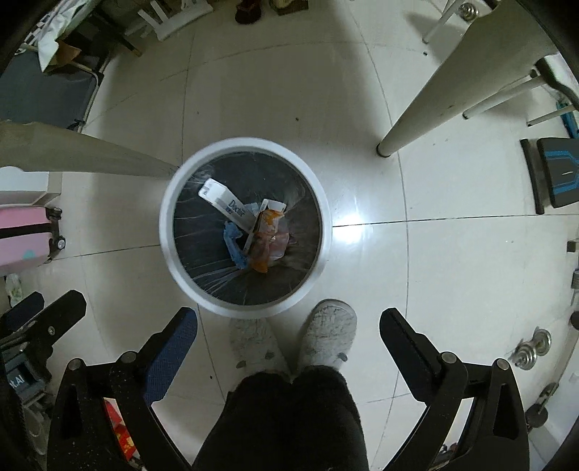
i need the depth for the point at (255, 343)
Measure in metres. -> Around 0.512 m.
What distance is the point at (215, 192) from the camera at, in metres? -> Around 0.312 m.
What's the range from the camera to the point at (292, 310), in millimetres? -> Around 555 mm.
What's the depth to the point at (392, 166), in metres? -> Around 0.486 m.
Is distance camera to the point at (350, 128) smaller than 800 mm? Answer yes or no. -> Yes.
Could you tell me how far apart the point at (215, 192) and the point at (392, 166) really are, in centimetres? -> Around 42.3 cm.
